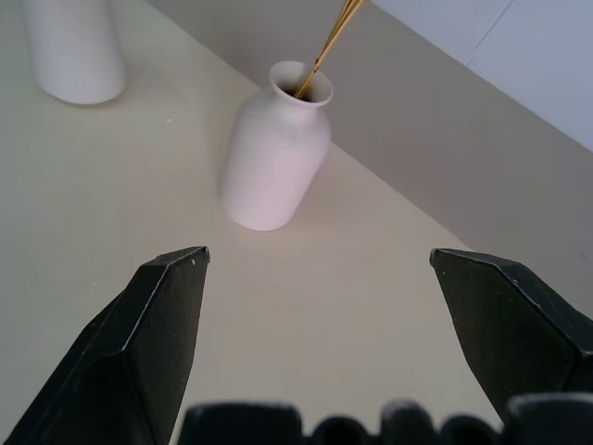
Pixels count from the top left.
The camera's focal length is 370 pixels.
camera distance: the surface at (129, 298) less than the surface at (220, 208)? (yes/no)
Yes.
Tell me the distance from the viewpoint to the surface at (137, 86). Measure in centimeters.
39.9 centimetres.
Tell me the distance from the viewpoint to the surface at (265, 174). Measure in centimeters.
29.0 centimetres.
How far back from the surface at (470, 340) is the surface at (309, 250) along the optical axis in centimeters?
27.1 centimetres.
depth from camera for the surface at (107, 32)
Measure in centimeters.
32.5 centimetres.
